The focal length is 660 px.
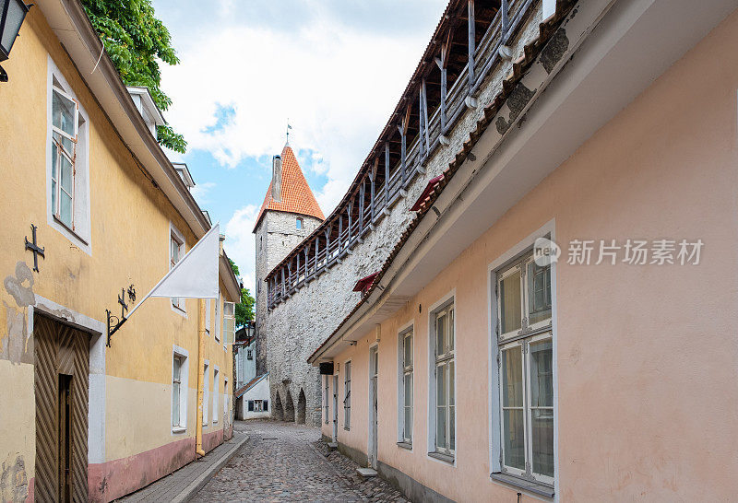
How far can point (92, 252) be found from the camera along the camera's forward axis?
641 cm

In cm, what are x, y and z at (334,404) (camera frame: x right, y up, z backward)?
(-91, -405, -1745)

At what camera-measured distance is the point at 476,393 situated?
5.39 m

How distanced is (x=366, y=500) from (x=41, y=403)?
176 inches

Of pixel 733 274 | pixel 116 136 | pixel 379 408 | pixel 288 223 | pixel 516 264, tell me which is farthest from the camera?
pixel 288 223

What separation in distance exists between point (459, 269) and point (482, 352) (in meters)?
1.04

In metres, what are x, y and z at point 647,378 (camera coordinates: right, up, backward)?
(1.20, -0.55, -2.85)

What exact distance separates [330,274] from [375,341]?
20.1 meters

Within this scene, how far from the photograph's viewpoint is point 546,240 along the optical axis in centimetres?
412

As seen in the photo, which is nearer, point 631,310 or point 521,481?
point 631,310

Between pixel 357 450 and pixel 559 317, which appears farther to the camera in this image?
pixel 357 450

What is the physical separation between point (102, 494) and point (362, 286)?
24.2 ft

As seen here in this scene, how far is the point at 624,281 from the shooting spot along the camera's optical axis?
3131 mm

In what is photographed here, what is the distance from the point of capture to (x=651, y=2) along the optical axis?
2326mm

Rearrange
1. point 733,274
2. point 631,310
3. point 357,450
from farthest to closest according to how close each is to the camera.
1. point 357,450
2. point 631,310
3. point 733,274

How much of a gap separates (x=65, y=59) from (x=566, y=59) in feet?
15.0

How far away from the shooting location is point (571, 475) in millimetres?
3566

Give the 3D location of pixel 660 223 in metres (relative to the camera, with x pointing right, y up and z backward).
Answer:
(1.24, 0.12, -2.82)

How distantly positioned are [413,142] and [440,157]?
4.04 m

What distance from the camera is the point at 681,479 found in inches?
101

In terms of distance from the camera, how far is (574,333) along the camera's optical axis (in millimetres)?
3629

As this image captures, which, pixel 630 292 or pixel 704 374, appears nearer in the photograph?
pixel 704 374

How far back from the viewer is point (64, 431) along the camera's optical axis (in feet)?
19.8
